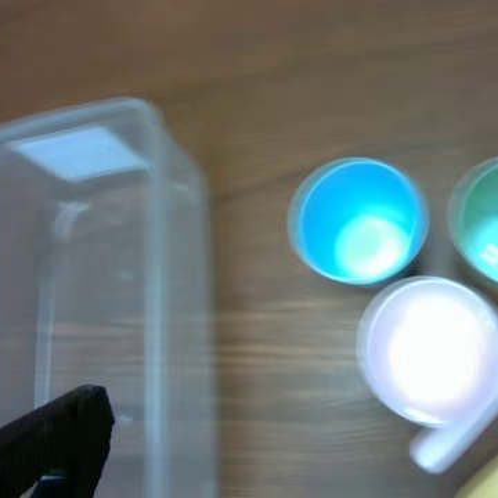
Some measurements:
What's the approach-axis offset to the container @ (64, 281) from the fingertips? Estimated 28.5cm.
How far sideways must you move the gripper to be aligned with the blue cup @ (358, 215)? 3.0cm to the right or so.
Relative to my gripper, is the container @ (64, 281) on the left or the right? Should be left.
Checking: how far is the blue cup @ (358, 215) from my camera right now? Somewhere near 33.5cm.
